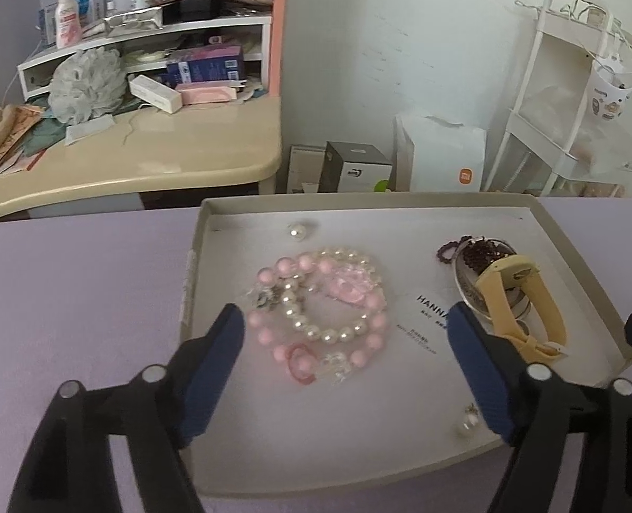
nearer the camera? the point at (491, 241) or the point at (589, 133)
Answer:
point at (491, 241)
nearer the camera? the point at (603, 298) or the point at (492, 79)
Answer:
point at (603, 298)
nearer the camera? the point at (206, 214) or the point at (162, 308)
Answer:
point at (162, 308)
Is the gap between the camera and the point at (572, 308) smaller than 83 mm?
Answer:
no
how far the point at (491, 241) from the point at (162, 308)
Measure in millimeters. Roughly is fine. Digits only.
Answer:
251
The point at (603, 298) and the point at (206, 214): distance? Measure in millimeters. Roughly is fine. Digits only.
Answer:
319
